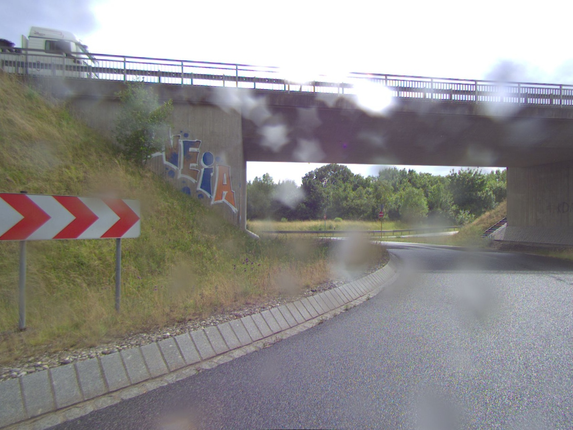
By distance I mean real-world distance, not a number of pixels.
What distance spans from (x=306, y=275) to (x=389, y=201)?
201 ft

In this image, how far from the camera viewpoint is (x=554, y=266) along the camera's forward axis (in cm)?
1108

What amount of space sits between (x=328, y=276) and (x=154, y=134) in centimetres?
883

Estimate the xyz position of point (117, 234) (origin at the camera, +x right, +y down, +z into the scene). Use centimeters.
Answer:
(-223, 24, 477)

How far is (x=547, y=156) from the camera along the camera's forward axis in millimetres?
22211

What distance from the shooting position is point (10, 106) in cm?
1040

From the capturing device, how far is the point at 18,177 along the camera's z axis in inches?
321

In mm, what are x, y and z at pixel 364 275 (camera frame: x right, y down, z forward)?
(1705, 1275, 7627)

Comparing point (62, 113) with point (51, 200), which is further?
point (62, 113)

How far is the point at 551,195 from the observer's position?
2342cm

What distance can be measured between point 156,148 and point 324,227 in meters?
42.4

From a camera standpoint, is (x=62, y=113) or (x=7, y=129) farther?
(x=62, y=113)

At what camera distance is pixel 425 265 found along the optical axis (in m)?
10.8

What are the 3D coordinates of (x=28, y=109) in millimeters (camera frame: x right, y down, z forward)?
(-7647, -3008, 10859)

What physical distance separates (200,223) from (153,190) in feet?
6.33

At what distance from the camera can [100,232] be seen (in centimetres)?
466

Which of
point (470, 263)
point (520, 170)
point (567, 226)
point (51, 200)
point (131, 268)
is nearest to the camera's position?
point (51, 200)

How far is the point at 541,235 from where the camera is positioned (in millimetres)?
22460

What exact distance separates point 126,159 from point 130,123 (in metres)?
1.12

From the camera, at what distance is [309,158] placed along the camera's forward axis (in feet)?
78.6

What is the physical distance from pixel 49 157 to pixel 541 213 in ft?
93.0

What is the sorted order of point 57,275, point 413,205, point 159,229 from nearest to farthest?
point 57,275
point 159,229
point 413,205

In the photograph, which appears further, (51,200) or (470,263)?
(470,263)
